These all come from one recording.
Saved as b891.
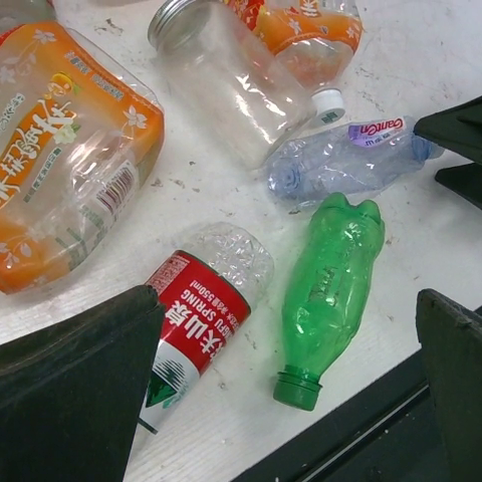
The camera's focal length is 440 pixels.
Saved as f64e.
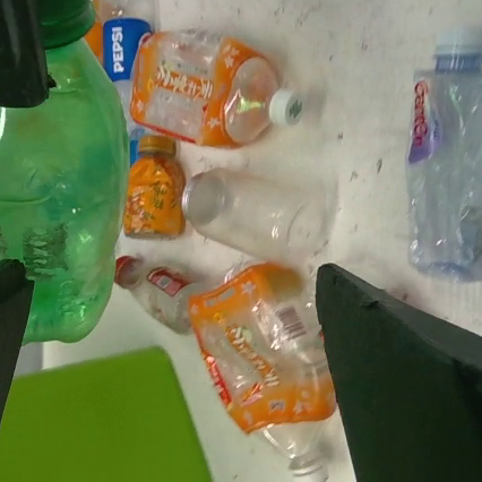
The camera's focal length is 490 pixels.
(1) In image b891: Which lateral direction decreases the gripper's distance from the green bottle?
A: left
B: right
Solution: B
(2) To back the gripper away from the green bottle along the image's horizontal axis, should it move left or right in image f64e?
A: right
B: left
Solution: A
